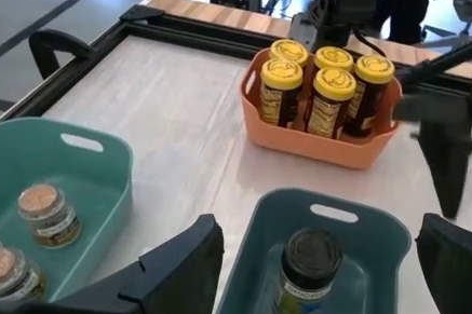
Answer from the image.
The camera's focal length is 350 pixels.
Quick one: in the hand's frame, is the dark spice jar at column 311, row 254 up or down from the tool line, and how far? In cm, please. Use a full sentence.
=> The up/down offset of the dark spice jar at column 311, row 254 from the tool axis, in the gripper's own frame, is 8.9 centimetres down.
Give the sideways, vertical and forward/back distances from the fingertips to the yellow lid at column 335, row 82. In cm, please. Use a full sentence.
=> In gripper coordinates, the offset from the fingertips to the yellow lid at column 335, row 82 is 4.5 centimetres right, 1.5 centimetres up and 32.3 centimetres forward.
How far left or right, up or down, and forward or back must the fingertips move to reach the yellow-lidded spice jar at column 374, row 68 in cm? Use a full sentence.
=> In the tool frame, the yellow-lidded spice jar at column 374, row 68 is offset from the fingertips by 9.9 centimetres right, 2.9 centimetres up and 36.6 centimetres forward.
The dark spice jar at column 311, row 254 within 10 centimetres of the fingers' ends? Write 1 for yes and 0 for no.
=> 0
